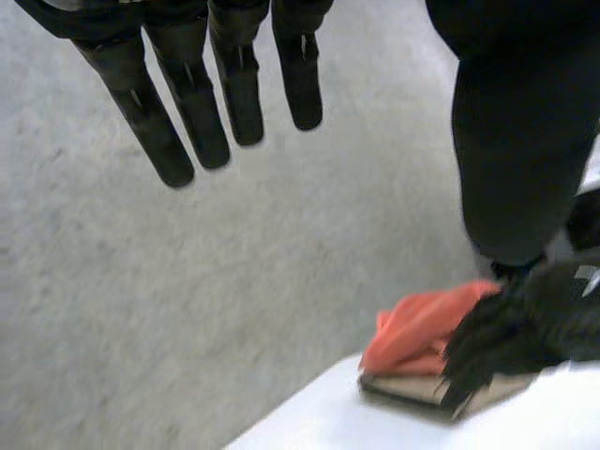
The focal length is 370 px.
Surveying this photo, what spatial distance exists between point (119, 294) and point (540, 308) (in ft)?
1.940

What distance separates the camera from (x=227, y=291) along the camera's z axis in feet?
2.435

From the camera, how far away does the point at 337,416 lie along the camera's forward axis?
1.926 ft

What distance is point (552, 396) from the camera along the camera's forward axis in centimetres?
43.0

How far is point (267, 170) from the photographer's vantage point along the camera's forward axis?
0.914 meters

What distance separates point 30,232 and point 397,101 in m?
1.338

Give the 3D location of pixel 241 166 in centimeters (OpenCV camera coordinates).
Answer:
(-14.0, -14.5, 86.4)

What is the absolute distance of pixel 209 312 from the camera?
70.3 cm

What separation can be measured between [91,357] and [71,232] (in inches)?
7.89

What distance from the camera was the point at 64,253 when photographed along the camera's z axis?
57.3cm

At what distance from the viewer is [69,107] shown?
644mm

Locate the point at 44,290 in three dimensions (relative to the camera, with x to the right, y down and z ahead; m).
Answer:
(-0.382, 0.092, 0.543)

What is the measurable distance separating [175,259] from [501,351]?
0.574m

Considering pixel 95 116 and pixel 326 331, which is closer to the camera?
pixel 95 116

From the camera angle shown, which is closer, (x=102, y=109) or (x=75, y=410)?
(x=75, y=410)

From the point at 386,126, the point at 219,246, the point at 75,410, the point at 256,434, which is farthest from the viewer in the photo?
the point at 386,126

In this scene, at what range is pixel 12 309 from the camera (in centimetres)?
51.2

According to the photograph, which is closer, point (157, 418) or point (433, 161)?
point (157, 418)

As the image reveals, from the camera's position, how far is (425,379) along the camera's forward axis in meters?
0.496

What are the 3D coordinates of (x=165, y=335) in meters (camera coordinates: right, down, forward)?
(-0.235, 0.186, 0.637)

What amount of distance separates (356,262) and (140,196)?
1.951 feet

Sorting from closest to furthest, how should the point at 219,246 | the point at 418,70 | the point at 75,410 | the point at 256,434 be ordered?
the point at 75,410 → the point at 256,434 → the point at 219,246 → the point at 418,70

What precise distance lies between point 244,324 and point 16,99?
1.818 ft
